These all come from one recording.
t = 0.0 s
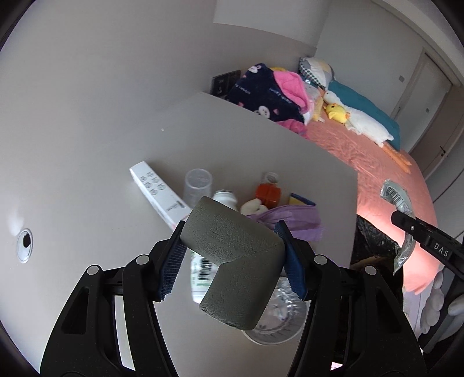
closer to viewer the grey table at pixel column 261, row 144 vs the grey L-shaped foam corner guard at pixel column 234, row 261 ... The grey L-shaped foam corner guard.
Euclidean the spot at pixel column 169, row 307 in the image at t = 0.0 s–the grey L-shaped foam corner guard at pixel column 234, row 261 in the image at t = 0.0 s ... 14 cm.
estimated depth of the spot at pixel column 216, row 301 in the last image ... 8 cm.
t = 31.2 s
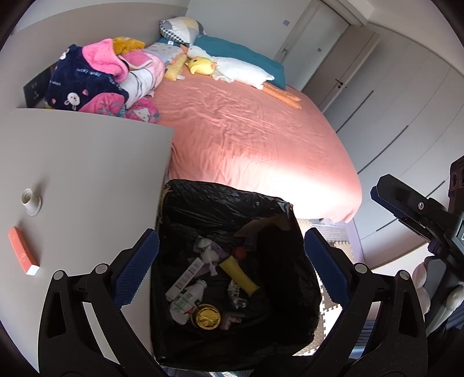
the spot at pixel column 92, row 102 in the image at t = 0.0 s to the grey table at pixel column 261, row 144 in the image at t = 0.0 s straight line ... 34 cm.
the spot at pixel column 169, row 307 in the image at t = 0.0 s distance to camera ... 16 cm.
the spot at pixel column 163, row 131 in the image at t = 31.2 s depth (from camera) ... 30 cm.
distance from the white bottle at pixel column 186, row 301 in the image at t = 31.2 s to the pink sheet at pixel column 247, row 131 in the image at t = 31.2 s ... 83 cm.
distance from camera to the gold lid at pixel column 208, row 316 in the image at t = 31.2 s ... 36 cm.
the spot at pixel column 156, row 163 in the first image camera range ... 29 cm.
